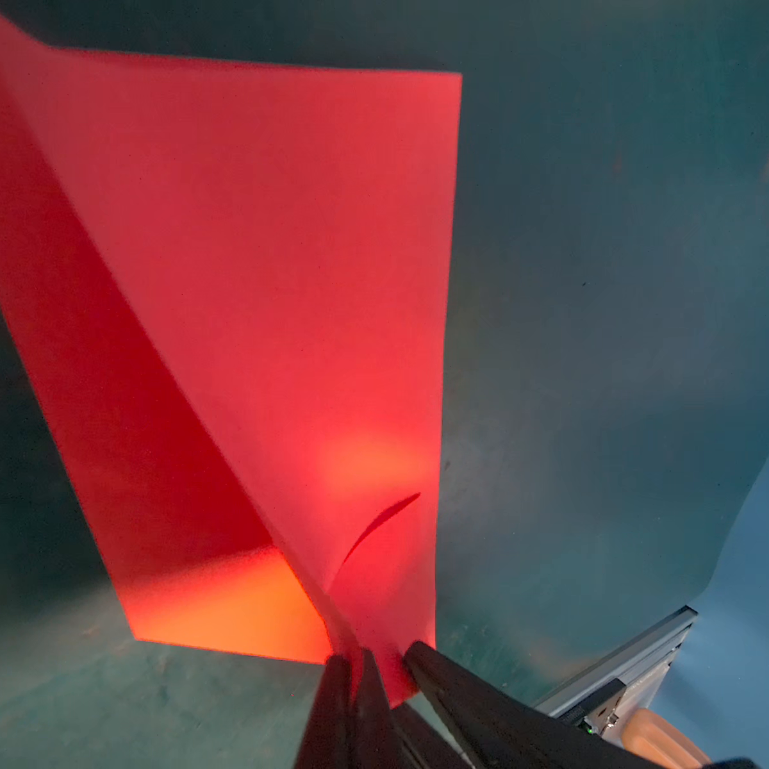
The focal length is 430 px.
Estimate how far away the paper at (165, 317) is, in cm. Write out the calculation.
True size ≈ 11.5 cm
Endpoints: (151, 639), (178, 58)
Size in the image = √((178 - 151)² + (639 - 58)²) = 582 px
Distance = focal length · true size / size in the image = 430 · 11.5 / 582 = 8.5 cm
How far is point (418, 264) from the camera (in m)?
0.110
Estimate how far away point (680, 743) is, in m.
0.458
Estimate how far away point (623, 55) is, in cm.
12.7
